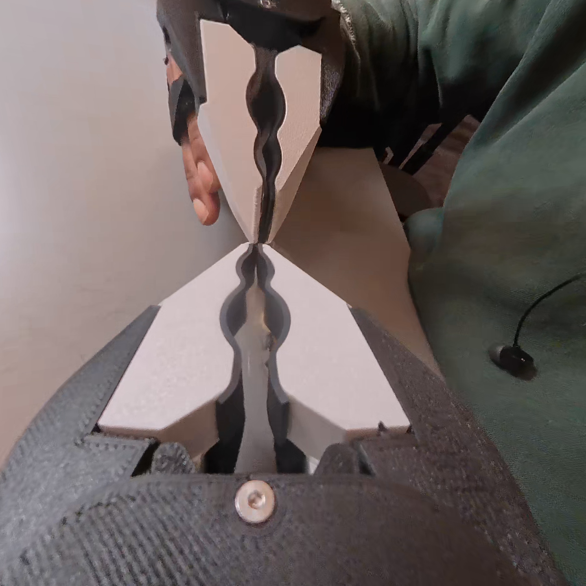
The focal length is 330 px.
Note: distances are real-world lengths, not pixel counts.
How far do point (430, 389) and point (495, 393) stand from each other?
0.588ft

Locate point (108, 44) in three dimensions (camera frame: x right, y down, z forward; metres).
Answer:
(-0.163, -0.218, 0.258)

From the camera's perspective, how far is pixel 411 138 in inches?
34.37

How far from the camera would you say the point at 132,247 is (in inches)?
7.16

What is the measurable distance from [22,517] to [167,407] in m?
0.027

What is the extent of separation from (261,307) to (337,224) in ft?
0.368

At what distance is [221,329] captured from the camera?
8.7 centimetres

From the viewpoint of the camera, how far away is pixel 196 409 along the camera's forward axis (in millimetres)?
67

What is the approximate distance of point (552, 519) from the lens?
20.1 cm

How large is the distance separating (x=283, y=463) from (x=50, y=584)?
135 mm

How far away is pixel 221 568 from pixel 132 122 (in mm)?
272

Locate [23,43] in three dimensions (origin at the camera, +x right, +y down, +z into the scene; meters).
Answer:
(-0.205, -0.189, 0.216)

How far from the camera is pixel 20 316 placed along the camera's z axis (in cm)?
14.0

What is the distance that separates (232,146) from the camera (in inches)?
5.45

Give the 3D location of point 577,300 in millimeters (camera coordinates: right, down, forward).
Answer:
(154, 3, 201)

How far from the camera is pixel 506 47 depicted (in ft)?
0.931

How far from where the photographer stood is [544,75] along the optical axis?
0.245 metres

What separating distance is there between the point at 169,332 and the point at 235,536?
0.050m
